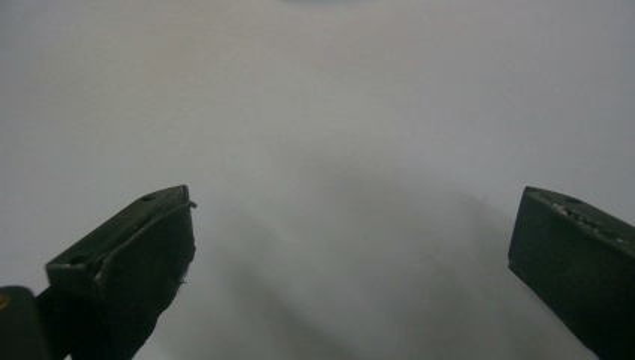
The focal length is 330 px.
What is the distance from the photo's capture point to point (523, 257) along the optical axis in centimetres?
8.3

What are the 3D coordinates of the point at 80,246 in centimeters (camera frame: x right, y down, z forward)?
(-4.5, 1.3, 6.1)

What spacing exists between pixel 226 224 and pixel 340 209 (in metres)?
0.047

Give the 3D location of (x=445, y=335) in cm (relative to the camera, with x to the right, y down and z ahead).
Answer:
(4.1, 5.0, 10.4)

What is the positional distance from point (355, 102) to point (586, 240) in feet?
0.383

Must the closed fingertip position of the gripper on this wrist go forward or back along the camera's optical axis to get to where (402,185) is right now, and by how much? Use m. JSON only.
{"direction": "forward", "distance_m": 0.024}

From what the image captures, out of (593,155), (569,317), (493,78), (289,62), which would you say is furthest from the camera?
(289,62)

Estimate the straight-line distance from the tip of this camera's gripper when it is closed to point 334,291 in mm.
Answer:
33

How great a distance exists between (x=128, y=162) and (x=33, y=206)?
0.046 m

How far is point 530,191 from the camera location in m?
0.082

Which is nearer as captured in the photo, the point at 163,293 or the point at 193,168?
the point at 163,293

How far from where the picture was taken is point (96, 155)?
165mm

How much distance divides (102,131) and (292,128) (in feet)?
0.344

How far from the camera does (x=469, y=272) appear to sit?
0.372 feet

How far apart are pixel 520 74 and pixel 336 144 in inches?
4.00

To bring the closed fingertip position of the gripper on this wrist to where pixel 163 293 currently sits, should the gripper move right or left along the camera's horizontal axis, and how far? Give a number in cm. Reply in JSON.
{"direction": "left", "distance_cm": 4.4}

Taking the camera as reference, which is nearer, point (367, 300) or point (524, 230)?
point (524, 230)

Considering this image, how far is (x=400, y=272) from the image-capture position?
11.6 cm

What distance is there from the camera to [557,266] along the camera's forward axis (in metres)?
0.073

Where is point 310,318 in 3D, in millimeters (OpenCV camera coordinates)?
(-2, 48, 111)

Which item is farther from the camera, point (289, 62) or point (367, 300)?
point (289, 62)

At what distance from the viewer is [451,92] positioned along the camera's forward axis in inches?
6.35

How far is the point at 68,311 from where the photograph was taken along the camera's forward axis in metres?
0.057

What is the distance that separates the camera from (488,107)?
6.04 inches

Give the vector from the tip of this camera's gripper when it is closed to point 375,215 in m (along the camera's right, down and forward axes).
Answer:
(0.014, 0.008, 0.017)

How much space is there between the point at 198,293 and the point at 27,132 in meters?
0.148

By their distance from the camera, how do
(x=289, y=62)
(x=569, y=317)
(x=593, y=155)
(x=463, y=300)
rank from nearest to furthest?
(x=569, y=317) → (x=463, y=300) → (x=593, y=155) → (x=289, y=62)
